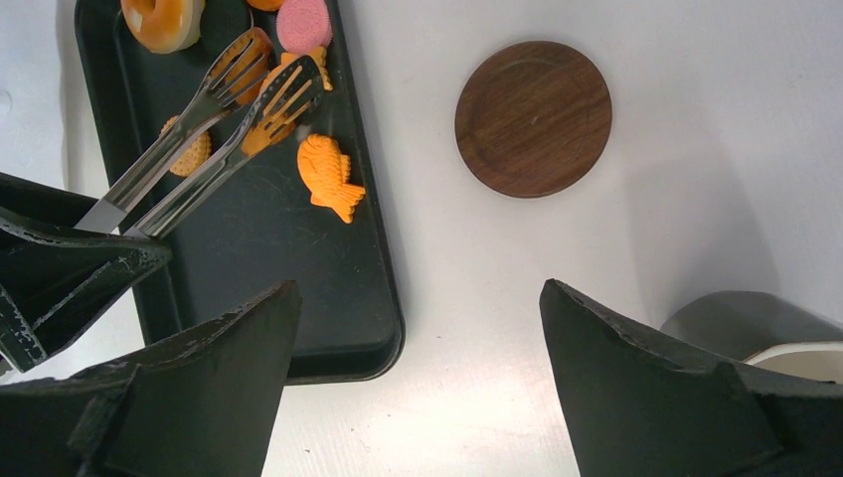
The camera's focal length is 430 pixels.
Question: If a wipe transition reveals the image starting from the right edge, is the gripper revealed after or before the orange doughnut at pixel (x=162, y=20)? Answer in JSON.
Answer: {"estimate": "before"}

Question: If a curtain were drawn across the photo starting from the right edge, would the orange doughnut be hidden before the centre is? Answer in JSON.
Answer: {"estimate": "no"}

